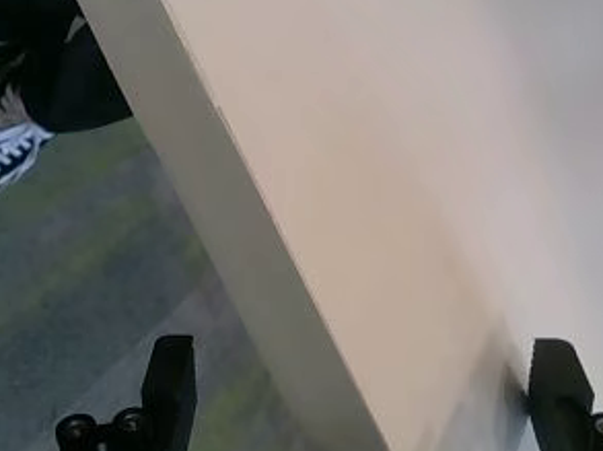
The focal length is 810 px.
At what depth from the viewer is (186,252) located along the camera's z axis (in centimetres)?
117.5

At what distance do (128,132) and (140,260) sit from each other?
180 millimetres

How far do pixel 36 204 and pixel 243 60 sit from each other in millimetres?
904

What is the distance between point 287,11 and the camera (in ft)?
0.475

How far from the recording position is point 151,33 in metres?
0.122

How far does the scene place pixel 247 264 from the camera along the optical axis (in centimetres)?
13.3

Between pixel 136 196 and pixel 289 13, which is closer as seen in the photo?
pixel 289 13

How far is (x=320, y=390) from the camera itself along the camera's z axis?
0.134 metres

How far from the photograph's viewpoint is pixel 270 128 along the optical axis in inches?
5.22

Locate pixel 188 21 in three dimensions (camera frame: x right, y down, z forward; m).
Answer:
(-0.017, -0.031, 0.122)

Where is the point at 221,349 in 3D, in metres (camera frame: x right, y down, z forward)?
(-0.116, 0.177, 1.201)

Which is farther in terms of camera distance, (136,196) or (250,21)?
(136,196)

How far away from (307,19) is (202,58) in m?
0.035

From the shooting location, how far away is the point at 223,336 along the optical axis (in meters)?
1.205

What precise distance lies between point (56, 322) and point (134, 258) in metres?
0.153

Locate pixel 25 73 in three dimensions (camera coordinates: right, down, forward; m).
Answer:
(-0.316, -0.175, 0.920)

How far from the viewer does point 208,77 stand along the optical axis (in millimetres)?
123

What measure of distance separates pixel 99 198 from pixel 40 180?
92mm

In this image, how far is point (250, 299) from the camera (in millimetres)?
136
